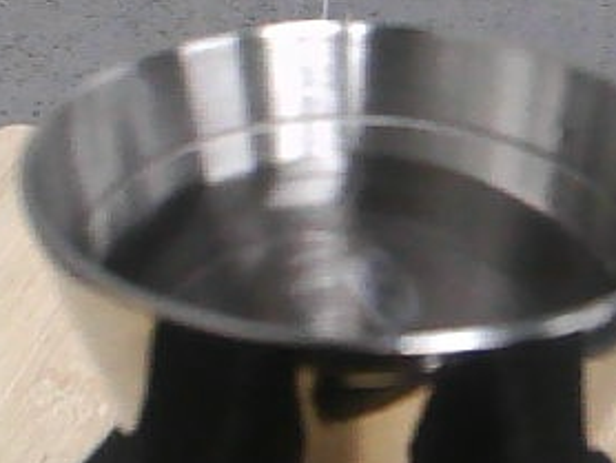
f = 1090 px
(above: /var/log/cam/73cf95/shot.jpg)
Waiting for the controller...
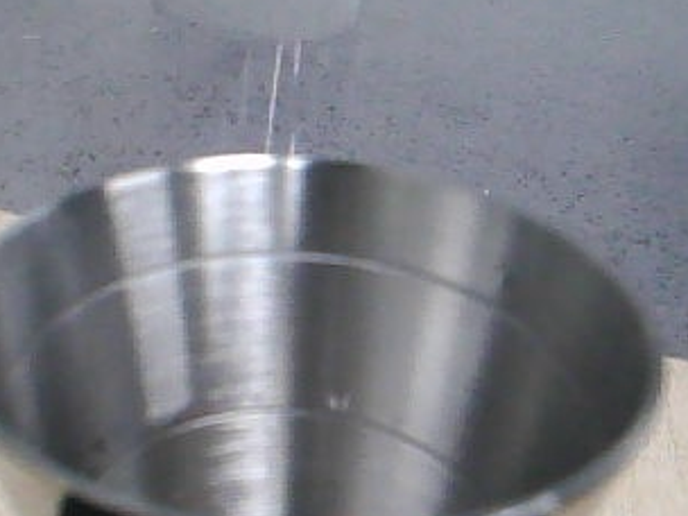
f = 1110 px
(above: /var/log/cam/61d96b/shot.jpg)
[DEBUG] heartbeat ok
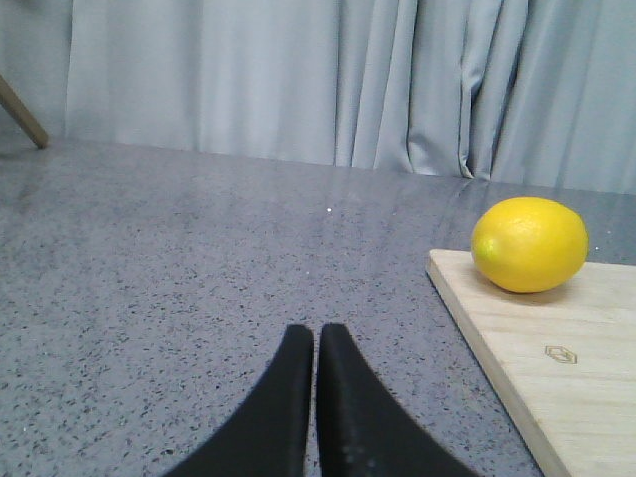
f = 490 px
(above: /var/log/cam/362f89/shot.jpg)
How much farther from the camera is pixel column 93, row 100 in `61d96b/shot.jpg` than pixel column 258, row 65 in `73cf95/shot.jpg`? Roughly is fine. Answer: 353 mm.
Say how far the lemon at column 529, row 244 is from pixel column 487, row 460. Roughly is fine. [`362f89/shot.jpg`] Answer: 139 mm.
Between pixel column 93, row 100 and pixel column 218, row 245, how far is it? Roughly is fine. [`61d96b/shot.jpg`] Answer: 373 mm.
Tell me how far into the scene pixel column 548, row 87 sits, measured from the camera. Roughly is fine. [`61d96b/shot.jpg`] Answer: 543 mm.
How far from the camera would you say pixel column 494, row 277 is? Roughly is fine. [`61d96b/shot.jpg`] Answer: 88 mm.
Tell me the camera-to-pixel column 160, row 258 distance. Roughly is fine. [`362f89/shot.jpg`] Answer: 374 mm.
